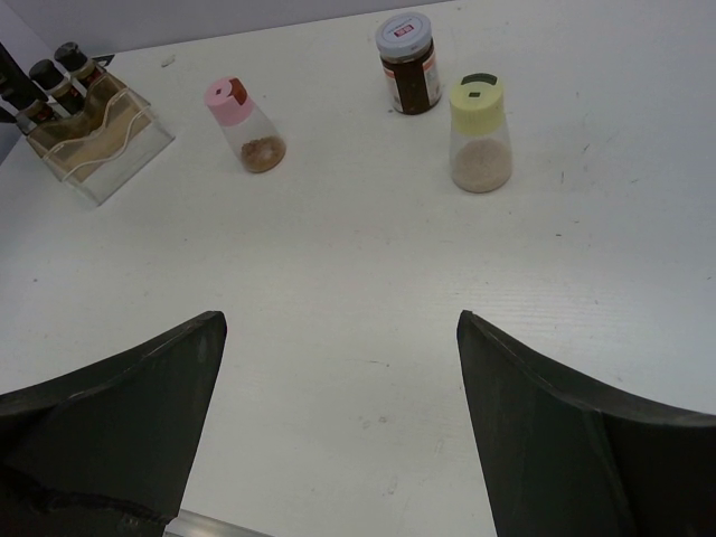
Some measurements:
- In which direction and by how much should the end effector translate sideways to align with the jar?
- Right 2 in
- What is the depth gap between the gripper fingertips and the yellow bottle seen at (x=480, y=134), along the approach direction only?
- 10 in
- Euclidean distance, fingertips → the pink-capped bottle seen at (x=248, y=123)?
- 17 in
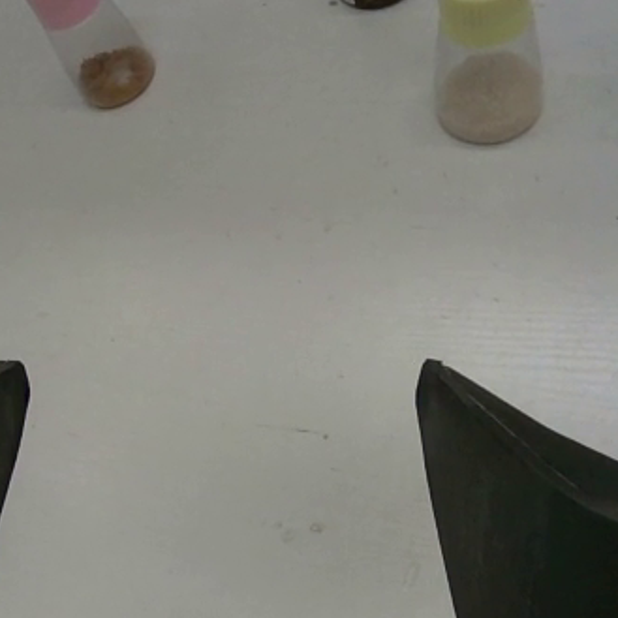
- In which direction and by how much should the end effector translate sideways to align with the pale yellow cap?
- Right 5 in
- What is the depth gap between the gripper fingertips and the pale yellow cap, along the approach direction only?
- 10 in
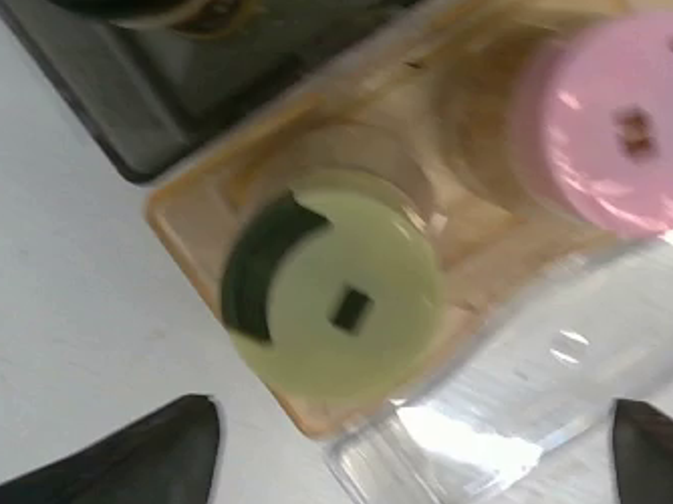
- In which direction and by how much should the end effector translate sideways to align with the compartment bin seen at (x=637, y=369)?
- Right 3 in
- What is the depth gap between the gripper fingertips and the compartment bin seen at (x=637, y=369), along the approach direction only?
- 4 in
